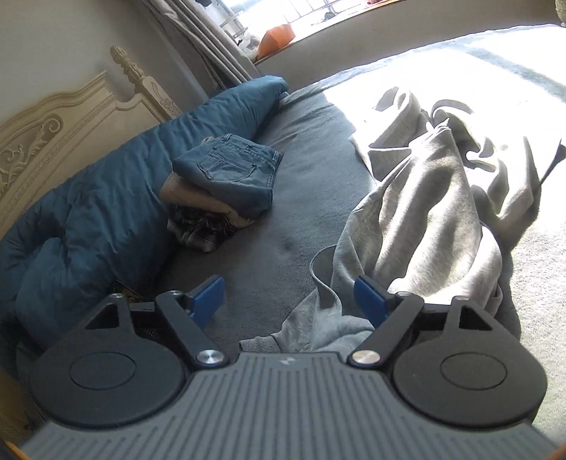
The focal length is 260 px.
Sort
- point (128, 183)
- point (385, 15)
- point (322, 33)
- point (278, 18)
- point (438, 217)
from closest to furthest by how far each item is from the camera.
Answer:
1. point (438, 217)
2. point (128, 183)
3. point (385, 15)
4. point (322, 33)
5. point (278, 18)

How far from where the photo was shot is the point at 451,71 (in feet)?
1.743

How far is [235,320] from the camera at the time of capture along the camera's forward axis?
0.422 metres

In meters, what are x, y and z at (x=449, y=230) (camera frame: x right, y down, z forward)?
(0.175, 0.008, 0.252)

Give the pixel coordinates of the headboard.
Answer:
[53,124]

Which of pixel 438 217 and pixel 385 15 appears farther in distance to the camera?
pixel 385 15

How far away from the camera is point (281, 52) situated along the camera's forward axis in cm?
152.6

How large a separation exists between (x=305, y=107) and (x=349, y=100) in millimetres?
199

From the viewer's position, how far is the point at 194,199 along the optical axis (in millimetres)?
543

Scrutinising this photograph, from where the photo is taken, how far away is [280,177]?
0.648 m

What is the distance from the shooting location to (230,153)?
0.643 metres

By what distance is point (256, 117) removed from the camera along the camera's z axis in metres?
0.873

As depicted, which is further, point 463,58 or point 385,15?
point 385,15

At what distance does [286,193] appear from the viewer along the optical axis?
587 mm

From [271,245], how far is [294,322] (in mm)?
184

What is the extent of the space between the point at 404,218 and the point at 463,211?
74mm

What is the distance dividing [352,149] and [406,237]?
1.033ft

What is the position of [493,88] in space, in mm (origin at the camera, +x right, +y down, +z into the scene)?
(461, -305, 402)
